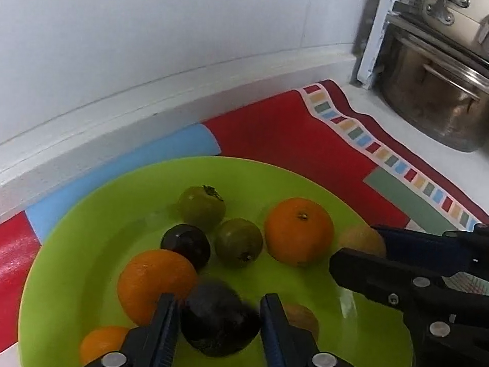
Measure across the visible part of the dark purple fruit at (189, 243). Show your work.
Real size ≈ 2.7 cm
Edge pixels: (167, 230), (209, 256)
Size in pixels = sqrt((209 - 167)^2 + (256 - 230)^2) = 49 px
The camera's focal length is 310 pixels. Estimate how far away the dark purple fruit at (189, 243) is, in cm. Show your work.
Distance = focal length * real size / size in pixels = 310 * 2.7 / 49 = 17.1 cm
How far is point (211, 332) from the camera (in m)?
0.100
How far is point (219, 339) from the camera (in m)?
0.100
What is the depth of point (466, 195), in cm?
26.5
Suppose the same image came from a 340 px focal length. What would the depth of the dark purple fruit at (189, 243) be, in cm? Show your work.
Distance = focal length * real size / size in pixels = 340 * 2.7 / 49 = 18.7 cm
